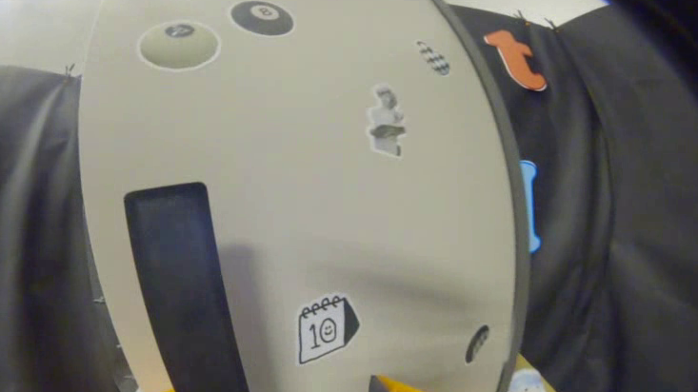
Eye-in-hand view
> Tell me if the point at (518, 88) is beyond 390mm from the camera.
yes
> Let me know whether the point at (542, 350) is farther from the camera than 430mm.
yes
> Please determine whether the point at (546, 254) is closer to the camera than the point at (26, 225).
no
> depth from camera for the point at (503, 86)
It's about 860mm away.
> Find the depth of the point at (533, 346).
Somewhere near 862mm.
